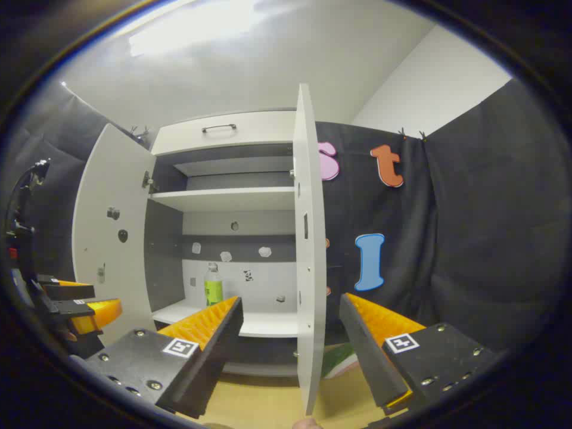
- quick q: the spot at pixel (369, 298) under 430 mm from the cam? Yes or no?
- no
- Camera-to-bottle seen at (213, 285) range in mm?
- 663 mm
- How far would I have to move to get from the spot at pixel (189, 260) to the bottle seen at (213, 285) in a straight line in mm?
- 186 mm
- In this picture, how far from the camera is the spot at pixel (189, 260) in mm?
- 749 mm
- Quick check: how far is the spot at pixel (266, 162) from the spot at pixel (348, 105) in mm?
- 2706 mm
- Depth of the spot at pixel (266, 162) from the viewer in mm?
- 732 mm
